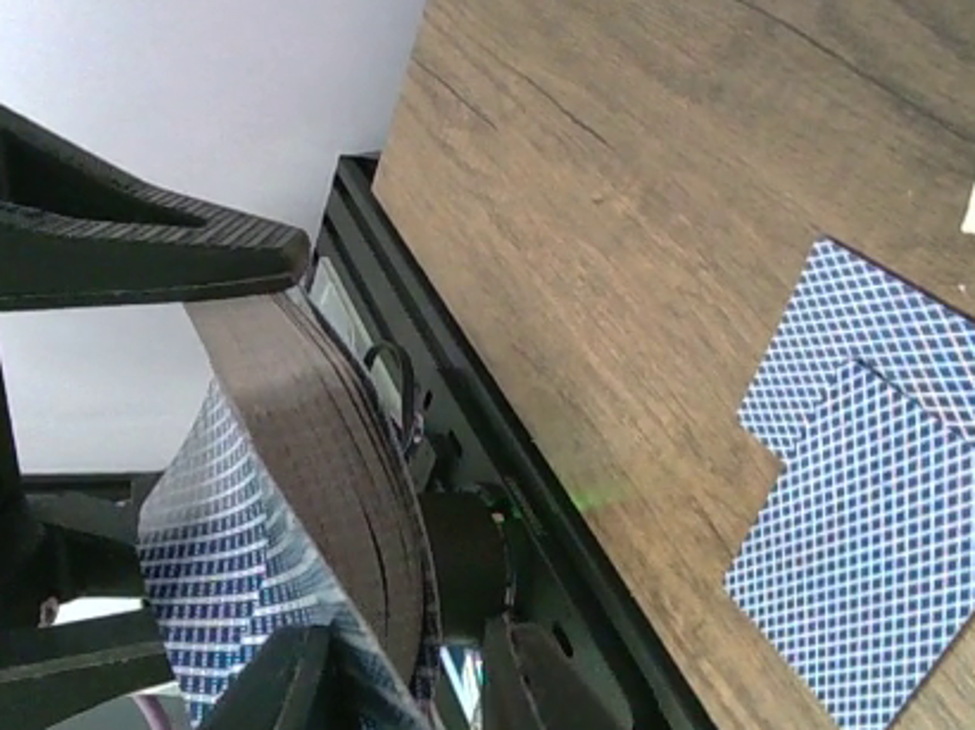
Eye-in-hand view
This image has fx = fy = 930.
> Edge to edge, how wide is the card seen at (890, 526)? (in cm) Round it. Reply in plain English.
From the image, the width of the card seen at (890, 526) is estimated at 6 centimetres.
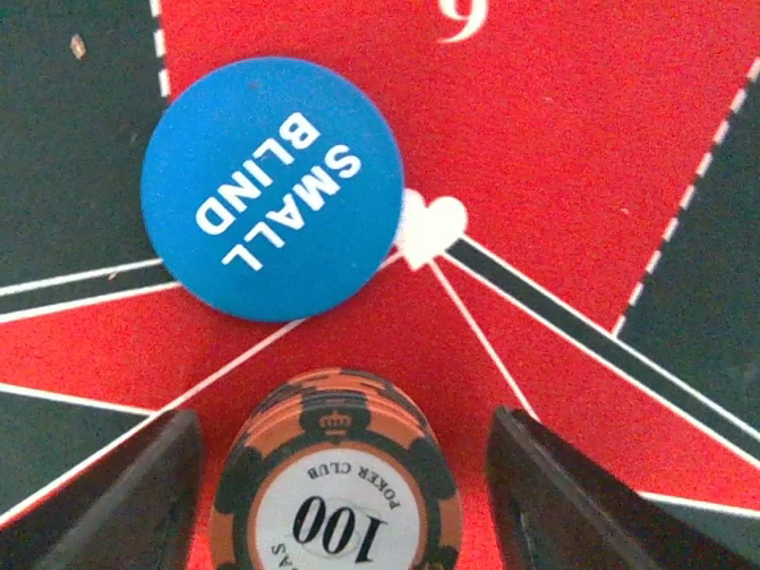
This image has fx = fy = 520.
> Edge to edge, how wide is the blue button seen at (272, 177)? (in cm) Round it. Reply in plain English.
From the image, the width of the blue button seen at (272, 177) is estimated at 5 centimetres.
